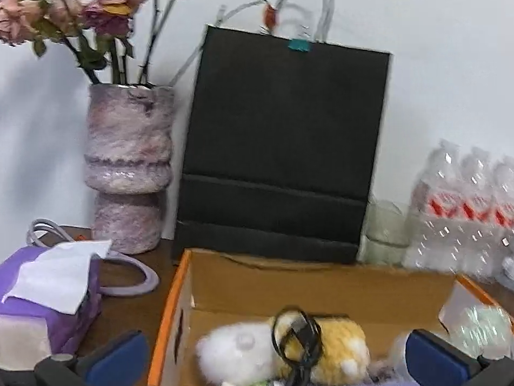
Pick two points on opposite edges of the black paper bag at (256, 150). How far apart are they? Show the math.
Real span ≈ 25.1 cm
Edge pixels: (185, 140), (374, 169)
Span in pixels = √((374 − 185)² + (169 − 140)²) = 191 px
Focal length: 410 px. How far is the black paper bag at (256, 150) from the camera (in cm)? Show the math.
Distance = focal length × real span ÷ span in pixels = 410 × 25.1 ÷ 191 = 53.9 cm
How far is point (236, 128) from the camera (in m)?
0.512
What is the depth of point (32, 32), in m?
0.367
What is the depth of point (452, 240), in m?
0.632
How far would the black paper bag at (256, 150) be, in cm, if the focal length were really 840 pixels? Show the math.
Distance = focal length × real span ÷ span in pixels = 840 × 25.1 ÷ 191 = 110.4 cm
